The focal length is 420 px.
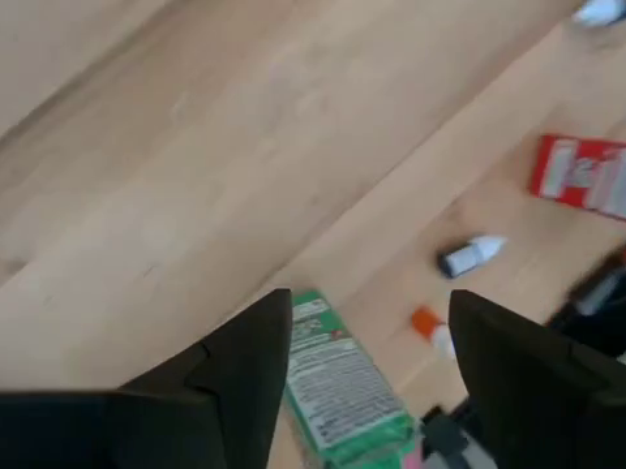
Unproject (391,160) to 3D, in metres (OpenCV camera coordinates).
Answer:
(0.047, -0.044, 0.250)

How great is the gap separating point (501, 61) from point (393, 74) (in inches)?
2.96

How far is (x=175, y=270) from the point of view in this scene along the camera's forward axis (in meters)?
0.23

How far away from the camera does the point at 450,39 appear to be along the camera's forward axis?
0.24 meters

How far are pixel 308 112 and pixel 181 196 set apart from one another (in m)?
0.08

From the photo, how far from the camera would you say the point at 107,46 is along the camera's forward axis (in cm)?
19.0

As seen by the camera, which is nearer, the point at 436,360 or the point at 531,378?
the point at 531,378

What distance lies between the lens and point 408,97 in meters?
0.24

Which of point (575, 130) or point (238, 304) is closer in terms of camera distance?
point (238, 304)

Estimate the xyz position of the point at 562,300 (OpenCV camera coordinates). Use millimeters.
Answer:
(208, 55, 338)

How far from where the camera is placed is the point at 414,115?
0.25m

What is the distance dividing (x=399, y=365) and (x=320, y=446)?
0.17 metres

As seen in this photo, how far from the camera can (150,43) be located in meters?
0.19

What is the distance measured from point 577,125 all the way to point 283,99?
212 millimetres

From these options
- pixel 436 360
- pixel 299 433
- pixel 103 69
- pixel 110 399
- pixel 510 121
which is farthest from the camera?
pixel 436 360

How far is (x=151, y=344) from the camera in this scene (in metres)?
0.24

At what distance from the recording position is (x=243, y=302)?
0.25 metres
